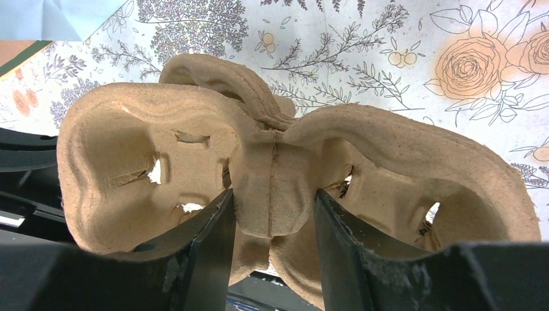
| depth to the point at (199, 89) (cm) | 13 |
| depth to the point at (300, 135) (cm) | 12 |
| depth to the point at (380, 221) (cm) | 15 |
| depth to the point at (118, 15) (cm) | 30 |
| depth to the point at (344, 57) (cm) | 22 |
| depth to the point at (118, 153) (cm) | 14 |
